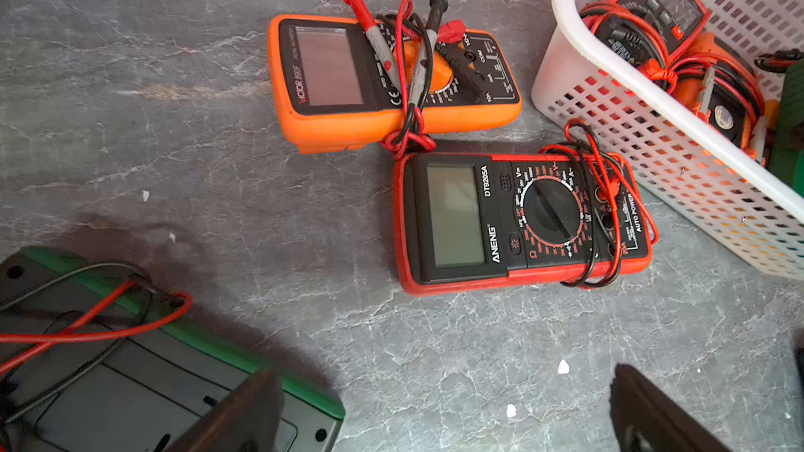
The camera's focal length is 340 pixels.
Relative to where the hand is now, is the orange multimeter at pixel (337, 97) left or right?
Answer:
Left
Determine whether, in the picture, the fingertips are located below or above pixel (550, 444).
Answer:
Above
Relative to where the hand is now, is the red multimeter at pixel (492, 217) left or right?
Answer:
Right
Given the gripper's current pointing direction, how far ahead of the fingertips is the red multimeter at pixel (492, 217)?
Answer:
13.1cm
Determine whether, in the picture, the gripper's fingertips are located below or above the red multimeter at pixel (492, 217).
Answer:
Below
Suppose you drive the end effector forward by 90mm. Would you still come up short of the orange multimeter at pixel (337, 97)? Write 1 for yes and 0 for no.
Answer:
1
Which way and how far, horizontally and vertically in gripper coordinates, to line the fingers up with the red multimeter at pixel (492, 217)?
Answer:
3.3cm right, 2.8cm down
